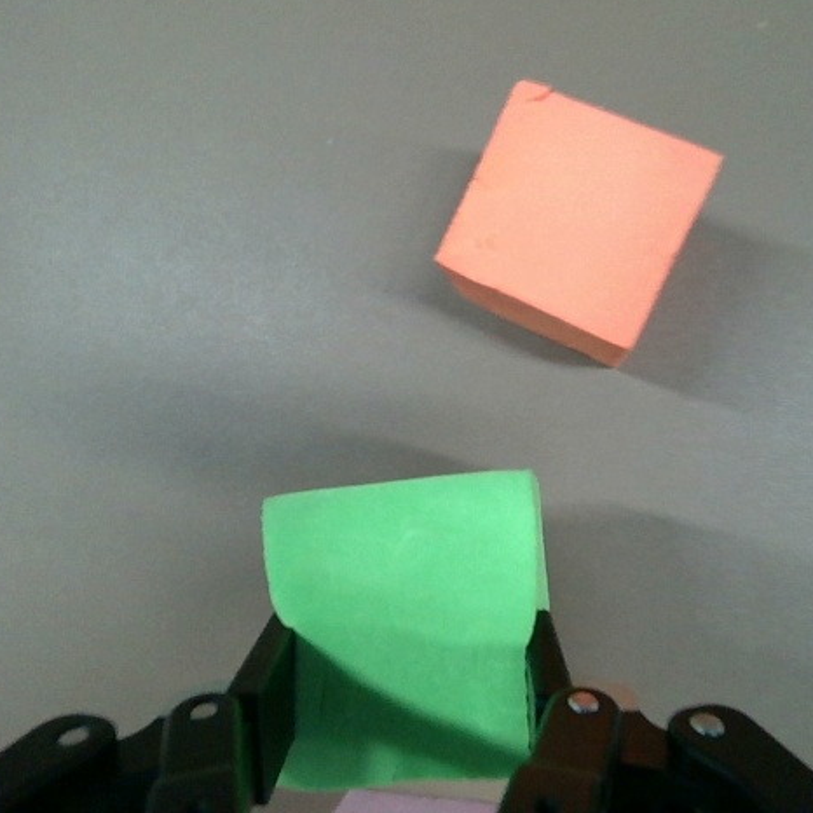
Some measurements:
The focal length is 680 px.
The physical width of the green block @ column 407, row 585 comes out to 0.05 metres.
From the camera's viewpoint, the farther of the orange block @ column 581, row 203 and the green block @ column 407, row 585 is the orange block.
